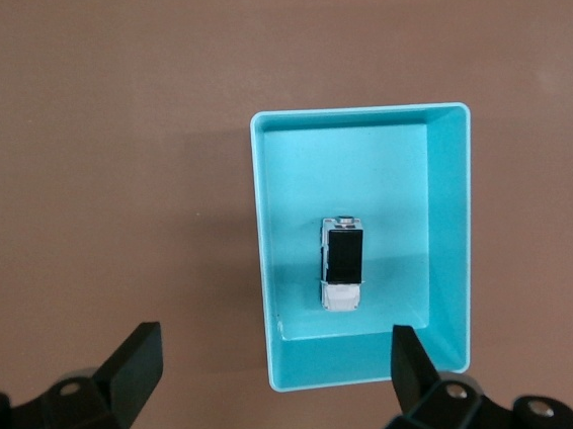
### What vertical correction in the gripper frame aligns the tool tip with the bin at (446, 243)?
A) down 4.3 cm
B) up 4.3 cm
A)

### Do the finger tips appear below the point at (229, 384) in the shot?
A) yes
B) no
B)

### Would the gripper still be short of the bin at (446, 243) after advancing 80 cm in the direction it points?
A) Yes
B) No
B)

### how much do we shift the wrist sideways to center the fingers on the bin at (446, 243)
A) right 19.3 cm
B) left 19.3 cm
A)

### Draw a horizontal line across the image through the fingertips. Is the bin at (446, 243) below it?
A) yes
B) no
B)

